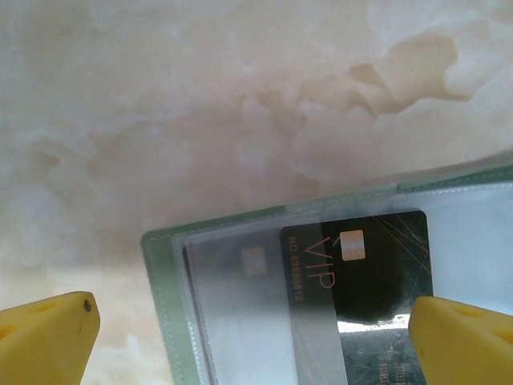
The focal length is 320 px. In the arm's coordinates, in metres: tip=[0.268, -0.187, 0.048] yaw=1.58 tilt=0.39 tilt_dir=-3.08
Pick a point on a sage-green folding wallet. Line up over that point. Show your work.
Sage-green folding wallet: at (296, 293)
Spot straight below the gripper: (255, 273)
Error right in the image ≈ 0.017 m
Error up in the image ≈ -0.008 m
Image right, in the arm's axes = (cos(yaw), sin(yaw)) = (cos(1.58), sin(1.58)) = (-0.009, 1.000)
Image up, in the arm's axes = (-sin(yaw), cos(yaw)) = (-1.000, -0.009)
Move = error right × image right + error up × image up = 0.017 × (-0.009, 1.000) + (-0.008) × (-1.000, -0.009) = (0.008, 0.017) m
Goal = tip + move = (0.268, -0.187) + (0.008, 0.017) = (0.276, -0.170) m
Distance to move = √(0.008² + 0.017²) = 0.019 m
Lined up to begin with (within 0.02 m)? 0.019 < 0.02, so yes
